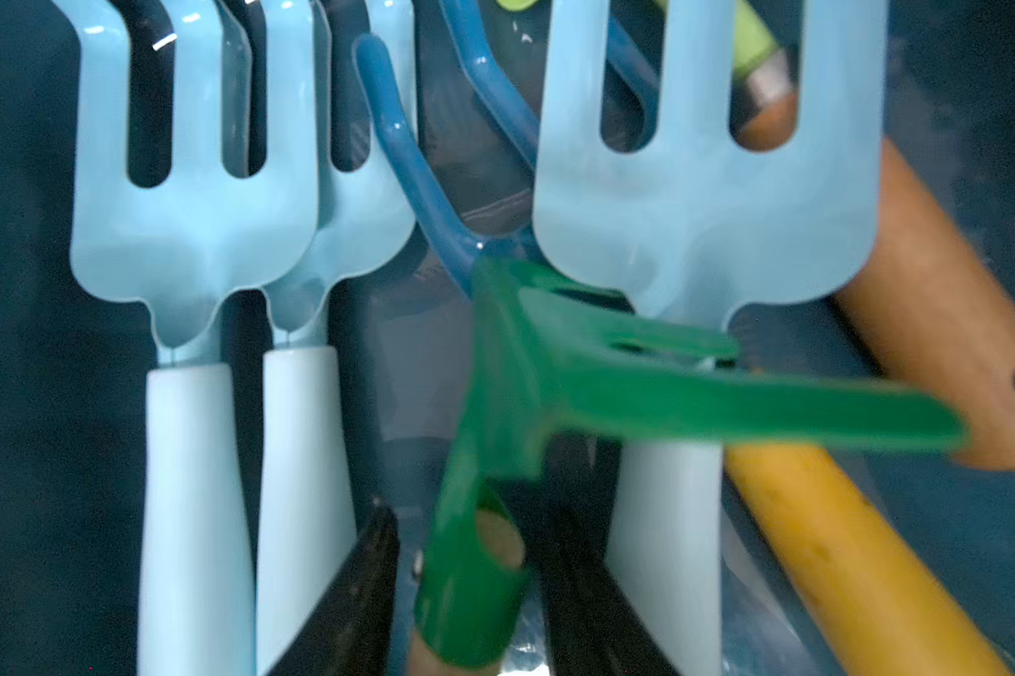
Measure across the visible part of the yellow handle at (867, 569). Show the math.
Physical size: about 2.1 cm
Edge pixels: (811, 615), (904, 541)
Size in the image = sqrt((904 - 811)^2 + (615 - 541)^2) = 119 px
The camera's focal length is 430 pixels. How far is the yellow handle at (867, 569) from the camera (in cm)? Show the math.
Depth = focal length * physical size / size in the image = 430 * 2.1 / 119 = 7.6 cm
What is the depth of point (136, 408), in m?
0.115
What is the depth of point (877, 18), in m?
0.083
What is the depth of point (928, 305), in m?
0.083
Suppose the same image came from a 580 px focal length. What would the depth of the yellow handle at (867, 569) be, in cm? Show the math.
Depth = focal length * physical size / size in the image = 580 * 2.1 / 119 = 10.2 cm
